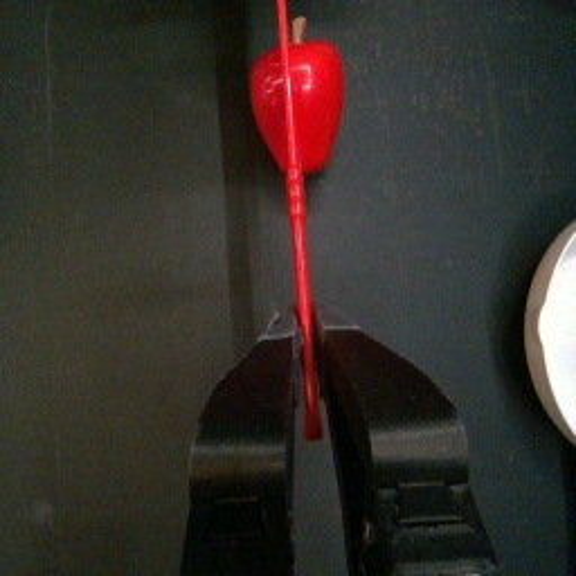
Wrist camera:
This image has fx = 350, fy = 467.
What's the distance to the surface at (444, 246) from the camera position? 0.237 m.
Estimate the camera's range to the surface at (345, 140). 0.239 m.
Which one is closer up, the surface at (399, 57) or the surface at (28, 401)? The surface at (28, 401).
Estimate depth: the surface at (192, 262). 0.225 m.
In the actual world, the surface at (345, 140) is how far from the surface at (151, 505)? 0.212 m.
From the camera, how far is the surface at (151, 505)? 0.211 m.
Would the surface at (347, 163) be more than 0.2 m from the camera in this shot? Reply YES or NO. YES.
